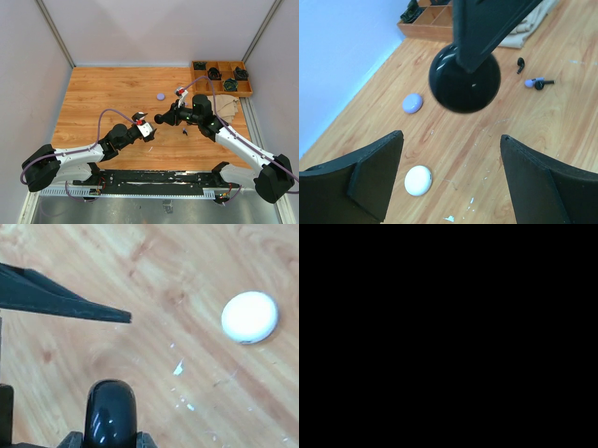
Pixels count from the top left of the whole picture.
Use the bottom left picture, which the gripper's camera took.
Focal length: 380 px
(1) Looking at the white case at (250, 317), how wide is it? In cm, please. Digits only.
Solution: 5.0
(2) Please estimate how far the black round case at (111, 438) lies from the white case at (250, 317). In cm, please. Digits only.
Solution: 24.8
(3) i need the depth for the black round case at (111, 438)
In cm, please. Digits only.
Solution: 13.7
